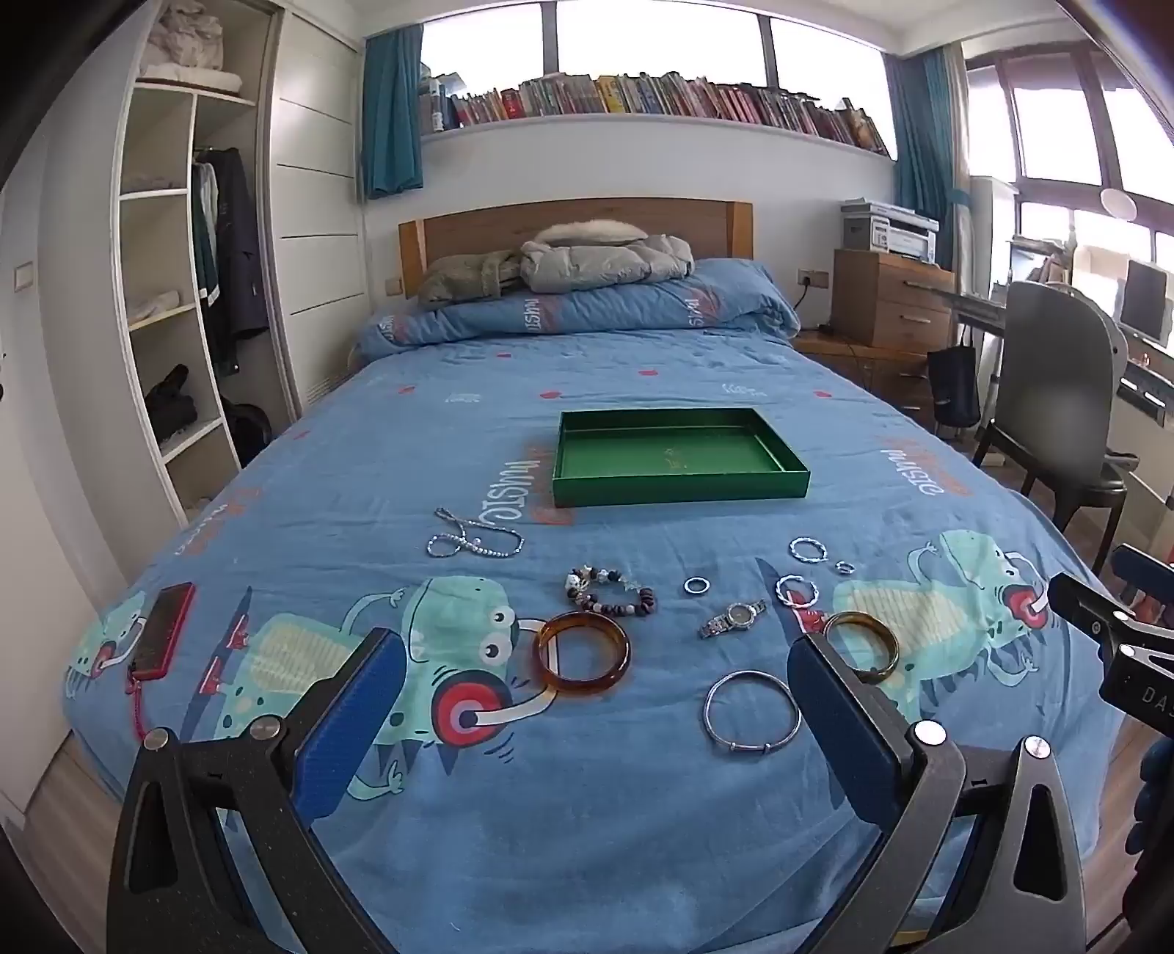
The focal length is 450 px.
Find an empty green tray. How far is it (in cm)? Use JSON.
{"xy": [679, 490], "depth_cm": 49.0}
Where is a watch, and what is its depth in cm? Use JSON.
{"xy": [734, 618], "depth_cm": 34.5}
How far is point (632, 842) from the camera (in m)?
0.207
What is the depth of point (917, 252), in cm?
142.6
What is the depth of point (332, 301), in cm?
149.8
